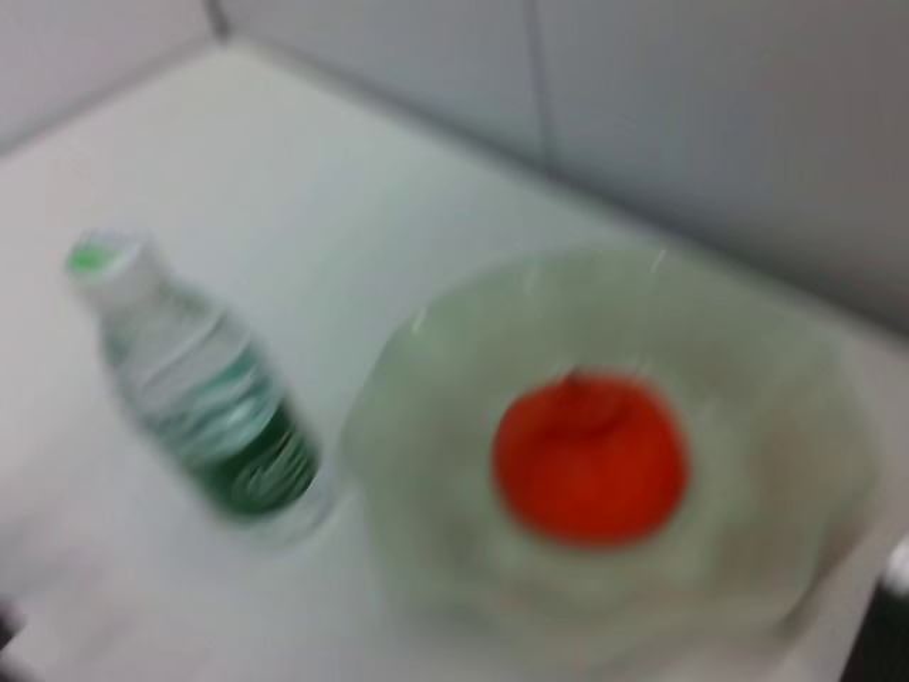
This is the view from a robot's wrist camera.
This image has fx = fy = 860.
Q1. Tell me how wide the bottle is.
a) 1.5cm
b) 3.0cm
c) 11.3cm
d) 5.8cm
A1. d)

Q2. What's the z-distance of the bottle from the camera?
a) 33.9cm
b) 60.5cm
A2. a)

